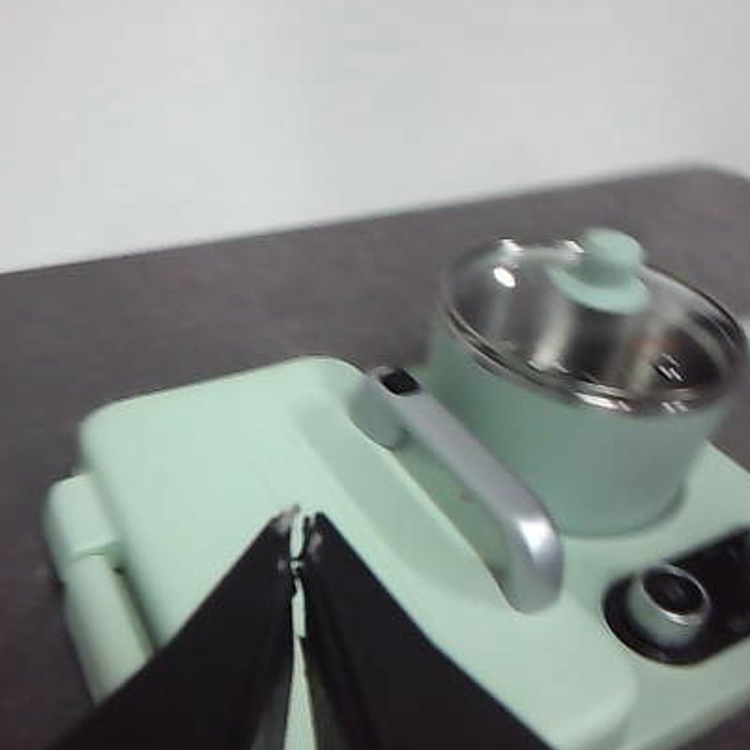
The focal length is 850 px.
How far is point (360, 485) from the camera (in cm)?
41.3
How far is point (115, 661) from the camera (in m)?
0.34
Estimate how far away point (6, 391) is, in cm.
59.0
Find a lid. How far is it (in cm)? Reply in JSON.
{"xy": [590, 324], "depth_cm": 44.8}
